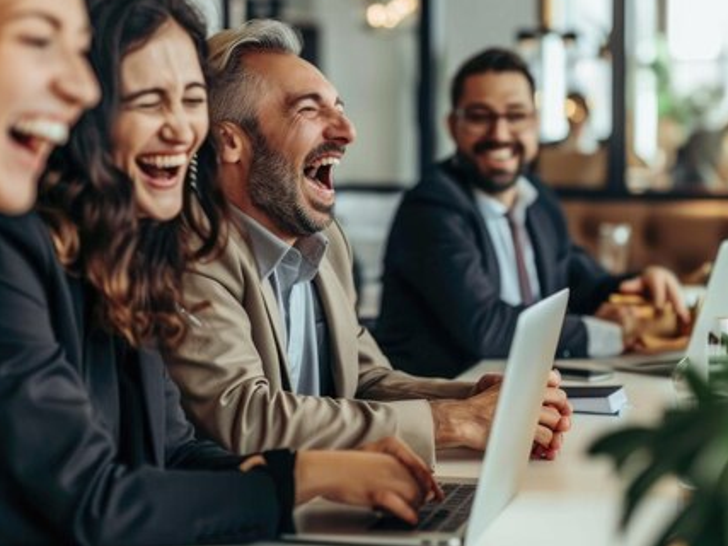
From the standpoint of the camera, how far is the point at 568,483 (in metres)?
2.13

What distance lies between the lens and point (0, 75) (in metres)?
1.23

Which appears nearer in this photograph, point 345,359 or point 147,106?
point 147,106

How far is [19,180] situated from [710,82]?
884 centimetres

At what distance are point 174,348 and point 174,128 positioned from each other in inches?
10.9

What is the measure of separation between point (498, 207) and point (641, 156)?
4456 millimetres

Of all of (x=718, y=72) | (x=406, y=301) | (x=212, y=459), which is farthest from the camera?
(x=718, y=72)

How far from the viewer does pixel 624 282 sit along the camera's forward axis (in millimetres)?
3980

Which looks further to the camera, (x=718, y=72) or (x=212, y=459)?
(x=718, y=72)

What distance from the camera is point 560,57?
25.3 ft

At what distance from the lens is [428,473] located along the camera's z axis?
1.87 meters

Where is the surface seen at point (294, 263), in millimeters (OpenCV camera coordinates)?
(-114, -15, 2561)

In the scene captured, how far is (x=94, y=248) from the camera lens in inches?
74.0

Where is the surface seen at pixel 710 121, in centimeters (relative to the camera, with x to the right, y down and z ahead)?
(187, -82, 854)

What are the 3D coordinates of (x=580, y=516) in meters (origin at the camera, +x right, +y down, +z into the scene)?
(0.27, 0.30, 1.94)

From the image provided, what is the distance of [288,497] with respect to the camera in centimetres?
178

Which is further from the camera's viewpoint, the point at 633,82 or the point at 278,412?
the point at 633,82

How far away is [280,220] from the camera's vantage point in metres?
2.53

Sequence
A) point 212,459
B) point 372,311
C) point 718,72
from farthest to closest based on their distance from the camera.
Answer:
point 718,72 > point 372,311 > point 212,459

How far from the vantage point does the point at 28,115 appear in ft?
4.13

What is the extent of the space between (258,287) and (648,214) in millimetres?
4637

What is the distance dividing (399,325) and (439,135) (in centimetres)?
342

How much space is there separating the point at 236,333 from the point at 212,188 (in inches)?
11.4
